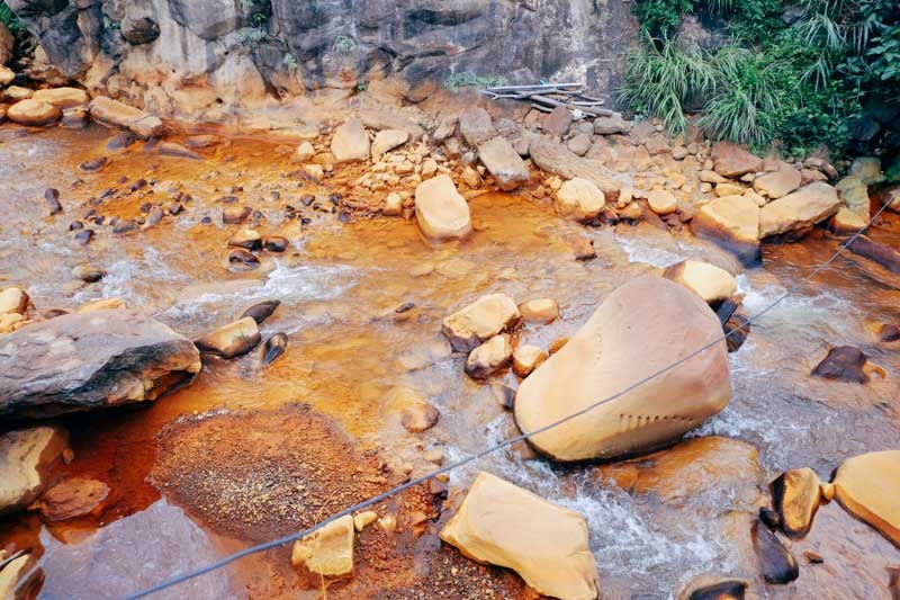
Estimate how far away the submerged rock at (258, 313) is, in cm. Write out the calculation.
Edges: (240, 317), (280, 301)
Real size ~ 35.1 cm
Size in pixels = sqrt((280 - 240)**2 + (317 - 301)**2) = 43 px
Focal length ~ 610 px
Distance = focal length * real size / size in pixels = 610 * 35.1 / 43 = 497.9 cm
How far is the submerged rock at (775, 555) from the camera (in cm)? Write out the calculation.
Edges: (753, 521), (790, 582)
Real size ~ 39.3 cm
Size in pixels = sqrt((790 - 753)**2 + (582 - 521)**2) = 71 px
Distance = focal length * real size / size in pixels = 610 * 39.3 / 71 = 337.6 cm
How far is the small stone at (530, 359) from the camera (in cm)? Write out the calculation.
Edges: (515, 374), (544, 349)
Real size ~ 27.7 cm
Size in pixels = sqrt((544 - 515)**2 + (374 - 349)**2) = 38 px
Distance = focal length * real size / size in pixels = 610 * 27.7 / 38 = 444.7 cm
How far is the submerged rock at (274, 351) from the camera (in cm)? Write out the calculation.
Edges: (260, 361), (287, 336)
Real size ~ 27.9 cm
Size in pixels = sqrt((287 - 260)**2 + (361 - 336)**2) = 37 px
Distance = focal length * real size / size in pixels = 610 * 27.9 / 37 = 460.0 cm
